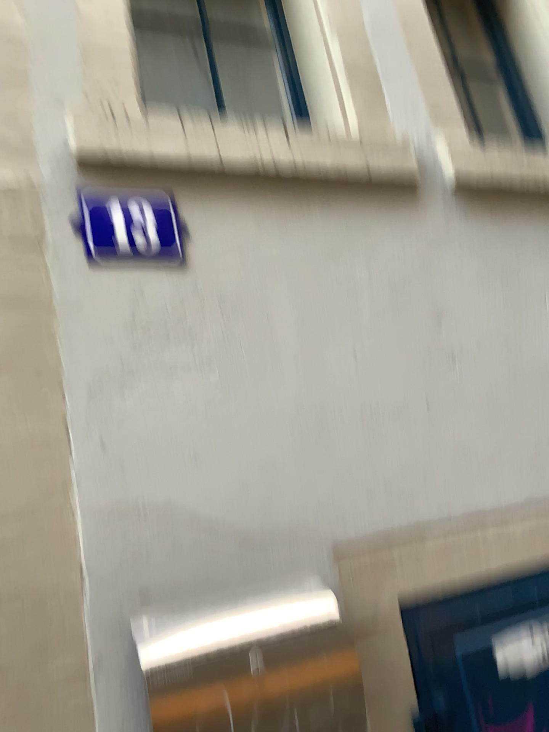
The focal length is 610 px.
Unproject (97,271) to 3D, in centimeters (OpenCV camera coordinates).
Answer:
(-36, -19, 124)

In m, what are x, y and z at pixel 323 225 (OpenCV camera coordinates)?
(0.12, -0.33, 1.49)

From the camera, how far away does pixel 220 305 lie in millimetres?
1320

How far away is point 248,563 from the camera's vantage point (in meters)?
1.18

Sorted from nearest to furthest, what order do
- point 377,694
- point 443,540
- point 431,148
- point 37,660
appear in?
point 37,660 < point 377,694 < point 443,540 < point 431,148

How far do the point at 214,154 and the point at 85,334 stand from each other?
1.71 feet

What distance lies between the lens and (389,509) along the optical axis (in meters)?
1.33

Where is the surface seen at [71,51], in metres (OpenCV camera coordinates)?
(-0.46, -0.70, 1.38)

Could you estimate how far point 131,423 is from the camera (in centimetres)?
117

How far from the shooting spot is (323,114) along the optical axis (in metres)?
1.71

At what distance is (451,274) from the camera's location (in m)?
1.60

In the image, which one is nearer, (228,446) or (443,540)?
(228,446)

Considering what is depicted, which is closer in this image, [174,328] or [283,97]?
[174,328]

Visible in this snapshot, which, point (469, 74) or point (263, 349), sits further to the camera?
point (469, 74)

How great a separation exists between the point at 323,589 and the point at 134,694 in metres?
0.38

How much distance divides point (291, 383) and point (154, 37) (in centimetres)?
114

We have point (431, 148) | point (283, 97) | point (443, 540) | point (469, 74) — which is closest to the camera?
point (443, 540)

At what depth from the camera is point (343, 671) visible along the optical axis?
108 centimetres

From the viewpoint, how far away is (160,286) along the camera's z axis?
1.28 m

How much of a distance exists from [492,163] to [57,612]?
1563mm

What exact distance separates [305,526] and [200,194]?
2.49ft

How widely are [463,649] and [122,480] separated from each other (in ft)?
2.61

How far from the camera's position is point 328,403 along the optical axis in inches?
53.1
